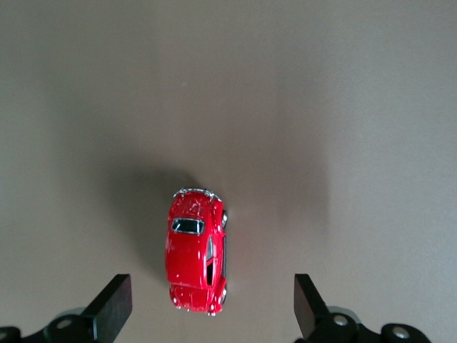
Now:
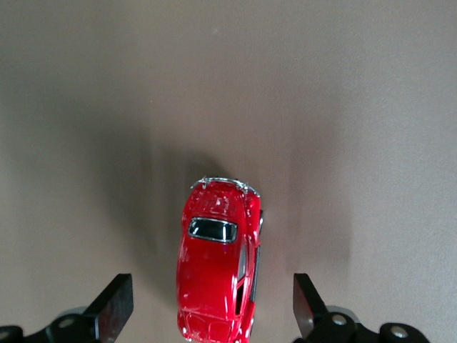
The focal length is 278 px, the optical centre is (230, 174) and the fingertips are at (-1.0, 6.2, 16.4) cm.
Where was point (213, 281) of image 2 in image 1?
[190, 263]
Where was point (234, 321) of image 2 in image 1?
[209, 291]
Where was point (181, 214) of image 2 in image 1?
[166, 215]
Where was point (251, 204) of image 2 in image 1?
[215, 206]
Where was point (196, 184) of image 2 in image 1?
[177, 193]
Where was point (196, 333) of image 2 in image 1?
[183, 302]
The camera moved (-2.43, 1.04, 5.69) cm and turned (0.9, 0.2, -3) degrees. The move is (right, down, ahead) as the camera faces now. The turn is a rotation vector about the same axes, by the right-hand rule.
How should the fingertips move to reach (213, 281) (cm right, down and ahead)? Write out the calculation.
Same point in image 1: (190, 263)
Lens distortion: small
Corrected for the turn = (190, 263) rotated by (-0.9, -0.2, 3) degrees = (184, 266)
Shift in x = 184 - 213 = -29 px
Pixels from centre = 184 - 230 = -46 px
Depth = (focal length · move right - pixels from centre · move ahead) / shift = (278 · (-2.43) - (-46) · 5.69) / (-29) = (-675.54 - (-261.74)) / (-29) = -413.8 / (-29) = 14.3 cm
Right of the camera = (x - centre x) · depth / focal length = (213 - 230) · 14.3 / 278 = -0.9 cm
Down from the camera = (y - centre y) · depth / focal length = (281 - 174) · 14.3 / 278 = 5.5 cm
Offset = (right, down, depth) - fingertips = (-0.9, 5.5, 14.3) - (-1.0, 6.2, 16.4) = (0.1, -0.7, -2.1) cm
If I closed now, would that point be between the fingertips? yes
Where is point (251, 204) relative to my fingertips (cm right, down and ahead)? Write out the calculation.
Same point in image 1: (215, 206)
Lens distortion: small
Corrected for the turn = (215, 206) rotated by (-0.9, -0.2, 3) degrees = (212, 210)
Shift in x = 212 - 251 = -39 px
Pixels from centre = 212 - 230 = -18 px
Depth = (focal length · move right - pixels from centre · move ahead) / shift = (278 · (-2.43) - (-18) · 5.69) / (-39) = (-675.54 - (-102.42)) / (-39) = -573.12 / (-39) = 14.7 cm
Right of the camera = (x - centre x) · depth / focal length = (251 - 230) · 14.7 / 278 = 1.1 cm
Down from the camera = (y - centre y) · depth / focal length = (204 - 174) · 14.7 / 278 = 1.6 cm
Offset = (right, down, depth) - fingertips = (1.1, 1.6, 14.7) - (-1.0, 6.2, 16.4) = (2.1, -4.6, -1.7) cm
If I closed now, would that point be between the fingertips? no
